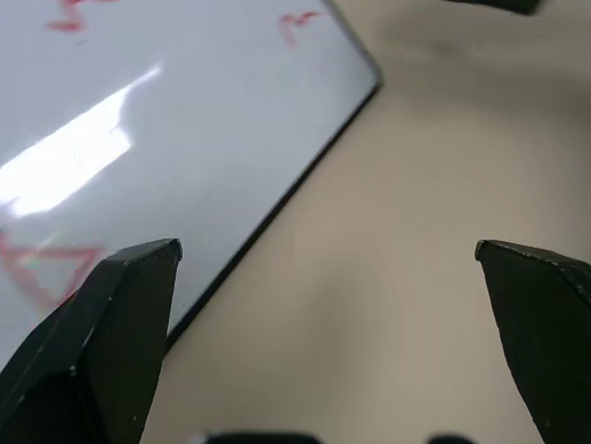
1. For this image, determine the depth of the spot at (321,332). Tell me briefly.
Approximately 7.5 inches.
2. From where this photo was taken, how far away is the spot at (581,276)? Tell me briefly.
I'd estimate 2.9 inches.
3. What distance is the spot at (203,195) from the camera at? Tell me briefly.
7.9 inches, roughly.
4. Calculate the distance from the spot at (196,323) to the spot at (154,113). Tell me briefly.
~3.7 inches
5. Work out how far the spot at (196,323) is from the camera's viewpoint. Tell me briefly.
Depth: 7.4 inches.
6. i need the depth for the spot at (258,23)
Tell me briefly.
That's 9.7 inches.
7. Is the gap between the camera and the spot at (154,113) smaller than 20 inches?
yes
